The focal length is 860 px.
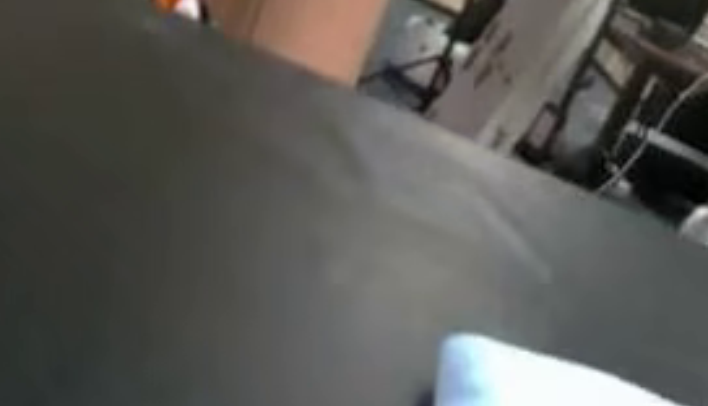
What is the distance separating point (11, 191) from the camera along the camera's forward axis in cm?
30.3

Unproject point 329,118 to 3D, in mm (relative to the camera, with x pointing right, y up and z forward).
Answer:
(-12, 46, 485)

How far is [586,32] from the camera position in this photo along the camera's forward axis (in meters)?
2.333

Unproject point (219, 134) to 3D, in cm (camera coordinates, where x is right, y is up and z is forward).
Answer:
(-6.0, 3.1, 41.0)

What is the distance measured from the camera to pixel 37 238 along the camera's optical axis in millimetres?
286

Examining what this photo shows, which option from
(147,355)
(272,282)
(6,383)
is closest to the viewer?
(6,383)

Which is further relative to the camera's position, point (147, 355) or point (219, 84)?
point (219, 84)

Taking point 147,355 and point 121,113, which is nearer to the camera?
point 147,355

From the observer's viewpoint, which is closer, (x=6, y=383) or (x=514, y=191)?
(x=6, y=383)

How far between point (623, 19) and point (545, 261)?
7.118ft

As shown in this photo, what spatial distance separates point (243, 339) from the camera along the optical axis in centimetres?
27.7

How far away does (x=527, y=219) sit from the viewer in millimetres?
473

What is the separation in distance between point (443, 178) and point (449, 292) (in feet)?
0.421

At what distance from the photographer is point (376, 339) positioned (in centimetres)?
30.7

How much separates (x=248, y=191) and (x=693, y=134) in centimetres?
379.5

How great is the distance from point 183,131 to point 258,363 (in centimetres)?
15.7

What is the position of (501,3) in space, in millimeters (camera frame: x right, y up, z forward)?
(614, 816, 3538)

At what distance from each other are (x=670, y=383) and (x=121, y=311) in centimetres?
23.6

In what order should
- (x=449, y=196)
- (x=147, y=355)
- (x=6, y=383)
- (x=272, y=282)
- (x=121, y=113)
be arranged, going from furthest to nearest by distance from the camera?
(x=449, y=196) → (x=121, y=113) → (x=272, y=282) → (x=147, y=355) → (x=6, y=383)

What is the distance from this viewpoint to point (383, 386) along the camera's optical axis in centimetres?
28.4

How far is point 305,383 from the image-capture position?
0.881 ft

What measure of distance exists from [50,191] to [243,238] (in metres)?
0.068

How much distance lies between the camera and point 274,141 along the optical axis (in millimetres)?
430
